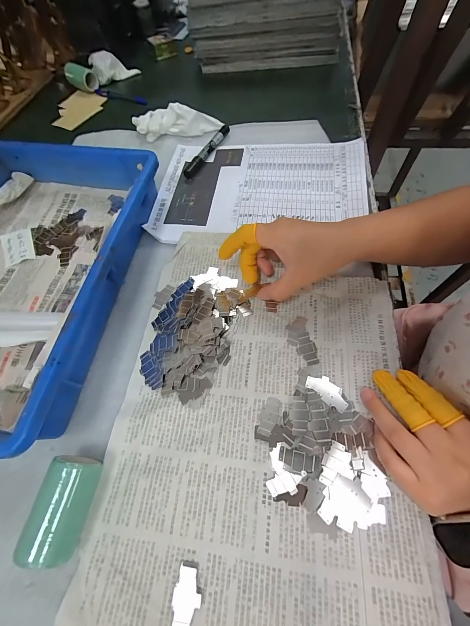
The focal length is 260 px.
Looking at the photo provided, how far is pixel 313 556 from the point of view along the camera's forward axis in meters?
0.20

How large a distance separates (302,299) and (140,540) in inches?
10.46

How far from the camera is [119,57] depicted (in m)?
0.58

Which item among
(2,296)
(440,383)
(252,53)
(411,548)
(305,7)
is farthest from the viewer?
(252,53)

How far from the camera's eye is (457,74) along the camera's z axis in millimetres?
600

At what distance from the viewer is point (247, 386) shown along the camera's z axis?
25.9cm

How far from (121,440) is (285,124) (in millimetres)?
529

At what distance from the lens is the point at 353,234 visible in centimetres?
24.4

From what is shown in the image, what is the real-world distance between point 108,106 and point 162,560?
729mm

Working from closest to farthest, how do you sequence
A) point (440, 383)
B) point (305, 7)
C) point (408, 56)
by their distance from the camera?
point (440, 383) → point (408, 56) → point (305, 7)

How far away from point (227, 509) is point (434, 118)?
937 mm

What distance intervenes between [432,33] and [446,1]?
0.03 m

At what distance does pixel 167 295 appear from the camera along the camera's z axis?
1.023 feet

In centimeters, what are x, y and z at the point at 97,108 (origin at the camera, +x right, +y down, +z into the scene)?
(-28.4, -42.0, 53.1)

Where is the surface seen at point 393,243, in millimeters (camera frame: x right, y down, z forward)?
(156, -69, 254)

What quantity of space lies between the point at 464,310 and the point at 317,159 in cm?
29.5

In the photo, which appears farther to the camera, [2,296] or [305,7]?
[305,7]

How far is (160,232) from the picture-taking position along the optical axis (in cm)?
35.3

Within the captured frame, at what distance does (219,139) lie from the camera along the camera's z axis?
0.43 metres

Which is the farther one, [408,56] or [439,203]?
[408,56]

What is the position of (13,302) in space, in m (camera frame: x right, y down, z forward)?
(-0.267, -0.013, 0.311)

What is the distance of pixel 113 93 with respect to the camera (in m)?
0.53

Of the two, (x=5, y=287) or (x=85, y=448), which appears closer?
(x=85, y=448)
